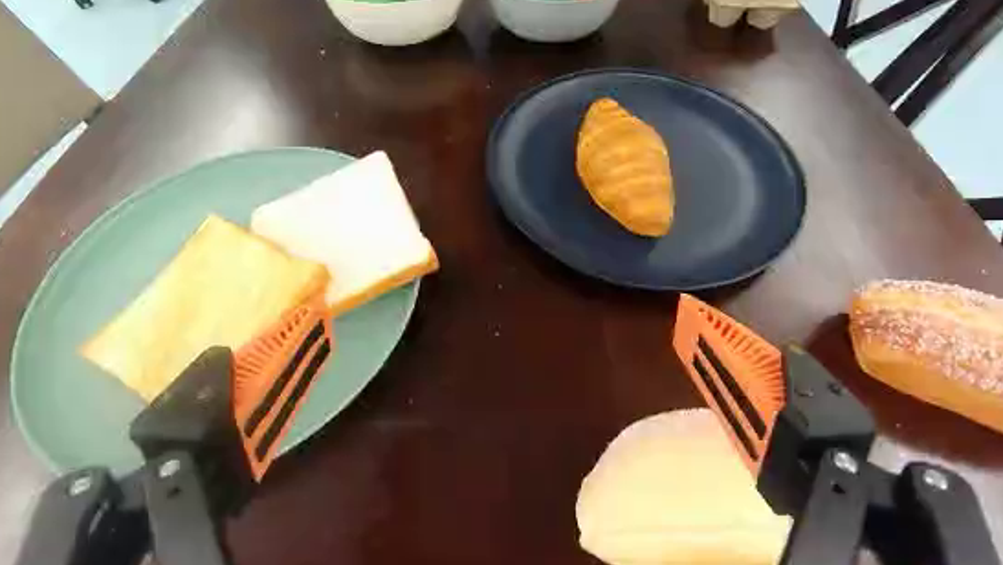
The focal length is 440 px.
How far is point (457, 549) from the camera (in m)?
0.21
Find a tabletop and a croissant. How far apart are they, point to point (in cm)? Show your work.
Tabletop: pixel (486, 501), depth ~ 22.6 cm
Croissant: pixel (629, 166), depth ~ 32.3 cm
Offset across the image ~ 21.3 cm
Depth offset = 32.3 - 22.6 = 9.7 cm
Distance = sqrt(offset across the image**2 + depth offset**2) = sqrt(21.3**2 + 9.7**2) = 23.4 cm
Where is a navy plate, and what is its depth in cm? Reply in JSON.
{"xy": [732, 206], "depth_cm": 34.8}
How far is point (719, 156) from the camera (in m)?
0.39
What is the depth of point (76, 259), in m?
0.31
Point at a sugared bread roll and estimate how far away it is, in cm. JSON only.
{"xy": [972, 362], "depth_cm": 22.0}
